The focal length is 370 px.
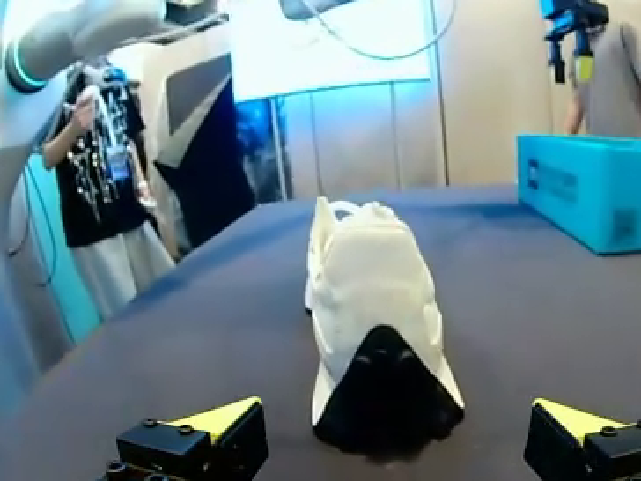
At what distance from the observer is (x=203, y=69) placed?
234.6cm

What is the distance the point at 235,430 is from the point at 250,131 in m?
2.26

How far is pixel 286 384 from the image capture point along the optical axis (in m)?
0.26

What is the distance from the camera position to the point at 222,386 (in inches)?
10.54

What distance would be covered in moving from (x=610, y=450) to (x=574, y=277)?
1.153ft

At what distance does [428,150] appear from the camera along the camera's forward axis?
198.1cm

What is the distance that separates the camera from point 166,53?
8.086 feet

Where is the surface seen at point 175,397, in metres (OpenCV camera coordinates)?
(-0.121, 0.119, 0.261)

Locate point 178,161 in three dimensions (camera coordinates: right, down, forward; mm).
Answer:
(-779, -430, 1882)

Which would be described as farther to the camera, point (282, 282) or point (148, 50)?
point (148, 50)

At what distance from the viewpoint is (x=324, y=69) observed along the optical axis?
1782 millimetres

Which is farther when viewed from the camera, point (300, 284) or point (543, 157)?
point (543, 157)

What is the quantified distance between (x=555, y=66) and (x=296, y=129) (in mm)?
1773

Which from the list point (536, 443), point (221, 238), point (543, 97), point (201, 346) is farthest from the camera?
point (543, 97)

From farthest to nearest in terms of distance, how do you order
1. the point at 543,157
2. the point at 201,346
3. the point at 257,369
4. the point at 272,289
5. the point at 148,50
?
the point at 148,50, the point at 543,157, the point at 272,289, the point at 201,346, the point at 257,369

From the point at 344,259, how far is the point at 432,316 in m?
0.06

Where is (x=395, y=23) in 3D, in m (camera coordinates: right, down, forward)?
(0.328, -1.134, 1.668)

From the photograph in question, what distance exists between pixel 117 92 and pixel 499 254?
52.90 inches

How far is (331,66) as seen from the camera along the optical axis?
177.1cm

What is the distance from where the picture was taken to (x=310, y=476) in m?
0.17

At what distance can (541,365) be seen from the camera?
21.7 cm

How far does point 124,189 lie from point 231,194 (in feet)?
3.39

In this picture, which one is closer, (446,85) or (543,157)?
(543,157)
